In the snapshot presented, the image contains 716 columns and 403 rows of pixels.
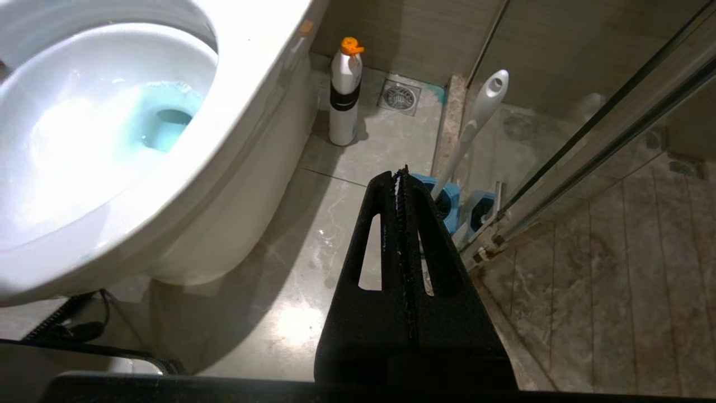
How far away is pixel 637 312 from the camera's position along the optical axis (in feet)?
2.38

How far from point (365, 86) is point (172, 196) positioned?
701 mm

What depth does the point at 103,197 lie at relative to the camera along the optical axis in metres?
0.48

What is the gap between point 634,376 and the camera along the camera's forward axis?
0.66m

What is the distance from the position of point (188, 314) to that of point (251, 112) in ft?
1.45

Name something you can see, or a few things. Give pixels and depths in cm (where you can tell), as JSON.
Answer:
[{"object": "glass shower partition", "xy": [604, 117]}, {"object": "orange cap", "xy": [349, 46], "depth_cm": 62.7}, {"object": "toilet bowl", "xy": [240, 112], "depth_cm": 37.8}, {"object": "blue-and-grey holder", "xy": [451, 193], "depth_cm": 61.2}, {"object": "toilet brush", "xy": [475, 121], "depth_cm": 42.3}]

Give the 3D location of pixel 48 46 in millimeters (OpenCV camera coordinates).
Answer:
(-407, -206, 467)

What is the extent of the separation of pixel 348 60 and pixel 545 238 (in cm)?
55.3

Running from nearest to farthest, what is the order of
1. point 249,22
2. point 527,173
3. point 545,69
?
1. point 527,173
2. point 249,22
3. point 545,69

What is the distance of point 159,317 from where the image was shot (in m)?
0.65

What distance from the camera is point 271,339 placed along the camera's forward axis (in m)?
0.65

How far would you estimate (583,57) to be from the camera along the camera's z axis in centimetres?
76.3

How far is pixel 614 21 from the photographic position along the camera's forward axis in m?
0.68

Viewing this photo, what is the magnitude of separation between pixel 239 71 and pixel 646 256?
0.90 metres

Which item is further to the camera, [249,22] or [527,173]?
[249,22]

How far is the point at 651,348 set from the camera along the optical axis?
27.14 inches

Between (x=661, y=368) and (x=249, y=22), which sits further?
(x=661, y=368)

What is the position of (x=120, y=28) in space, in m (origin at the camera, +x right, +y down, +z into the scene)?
(-0.332, -0.243, 0.495)
